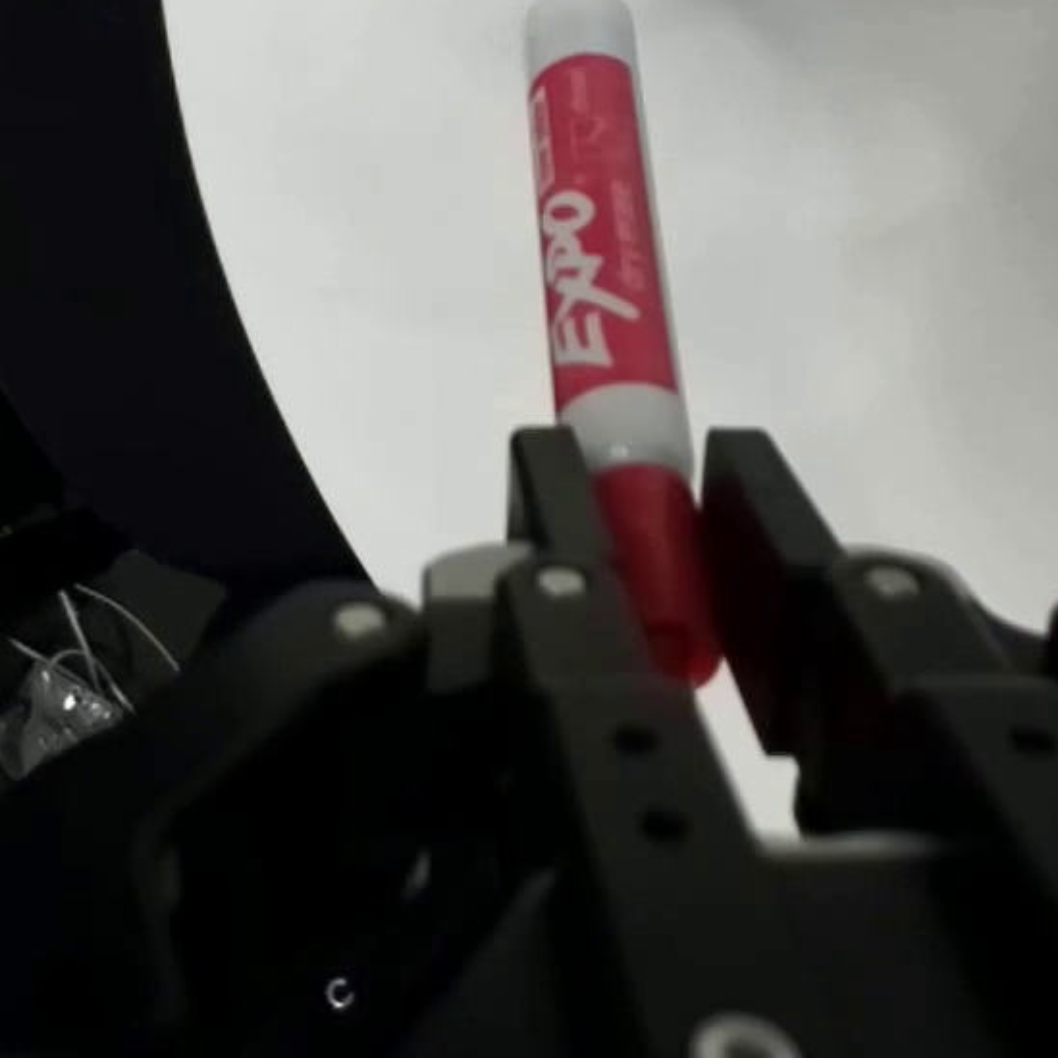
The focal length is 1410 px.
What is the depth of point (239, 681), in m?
0.111
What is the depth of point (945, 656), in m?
0.115
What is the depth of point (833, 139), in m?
0.314
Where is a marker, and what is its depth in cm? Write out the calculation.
Location: (602, 218)
Edges: (548, 351), (671, 332)
Span in pixels = sqrt((671 - 548)^2 + (351 - 332)^2) = 124 px
Actual span: about 1.6 cm
Distance from the camera = focal length * actual span / span in pixels = 1410 * 1.6 / 124 = 18.2 cm
